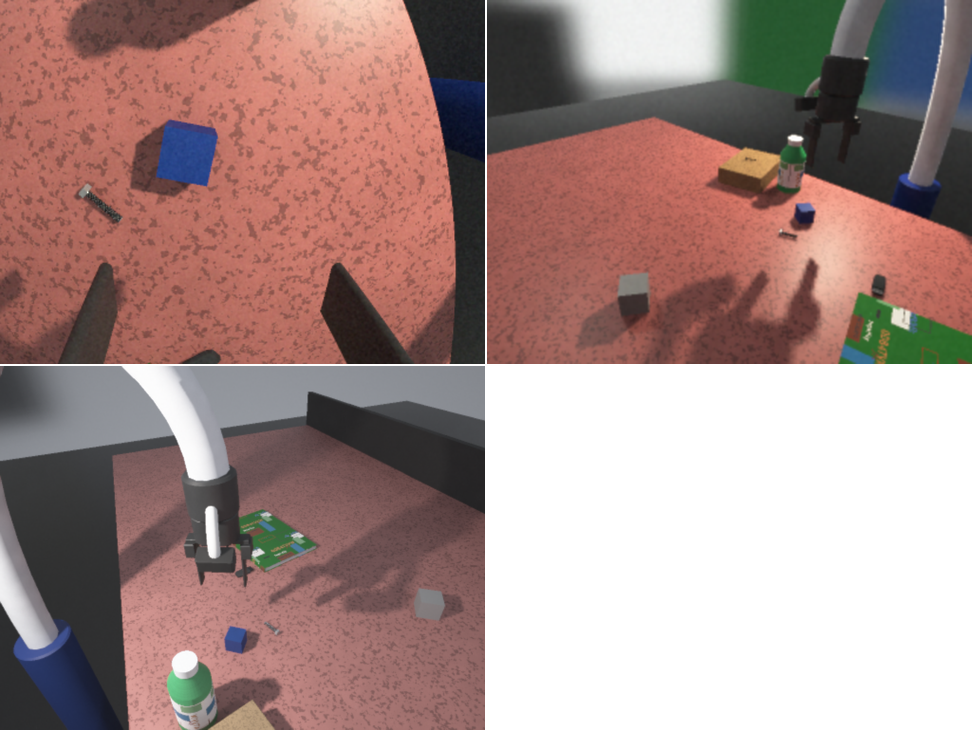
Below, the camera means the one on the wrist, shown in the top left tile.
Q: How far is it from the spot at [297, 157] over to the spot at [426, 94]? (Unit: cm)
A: 11.3 centimetres
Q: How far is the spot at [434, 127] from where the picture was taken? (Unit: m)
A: 0.225 metres
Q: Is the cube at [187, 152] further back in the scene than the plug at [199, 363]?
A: No
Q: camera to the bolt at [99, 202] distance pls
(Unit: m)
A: 0.202 metres
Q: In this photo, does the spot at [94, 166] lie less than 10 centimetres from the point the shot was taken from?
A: No
